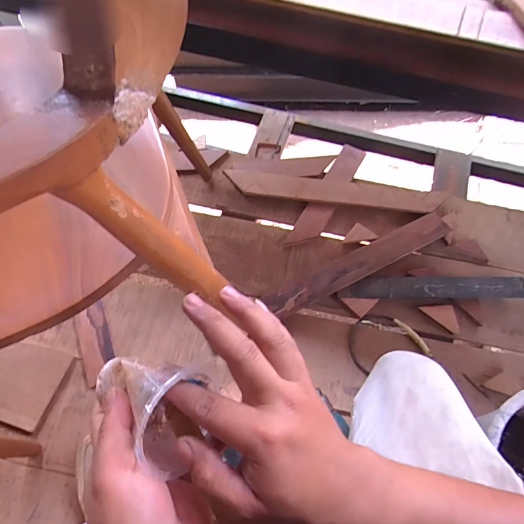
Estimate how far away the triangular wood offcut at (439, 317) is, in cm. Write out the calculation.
Opposite edges: (420, 306), (457, 334)
Real size: about 10.4 cm
Size in the image = sqrt((457 - 420)^2 + (334 - 306)^2) = 46 px
Focal length: about 380 px
Distance = focal length * real size / size in the image = 380 * 10.4 / 46 = 85.9 cm
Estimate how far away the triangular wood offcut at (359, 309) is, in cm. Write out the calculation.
Opposite edges: (339, 299), (378, 301)
Real size: about 8.8 cm
Size in the image = sqrt((378 - 339)^2 + (301 - 299)^2) = 39 px
Distance = focal length * real size / size in the image = 380 * 8.8 / 39 = 85.7 cm
